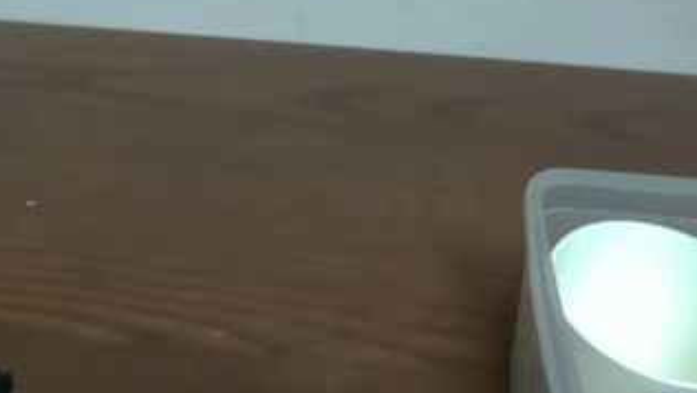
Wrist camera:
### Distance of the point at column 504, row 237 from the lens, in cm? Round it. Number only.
40

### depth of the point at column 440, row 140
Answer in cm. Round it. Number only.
48

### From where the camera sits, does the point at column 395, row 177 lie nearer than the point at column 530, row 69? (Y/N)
Y

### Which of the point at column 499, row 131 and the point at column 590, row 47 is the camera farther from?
point at column 590, row 47

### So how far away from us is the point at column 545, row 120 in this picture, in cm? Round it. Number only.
52

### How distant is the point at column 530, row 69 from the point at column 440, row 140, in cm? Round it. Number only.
15

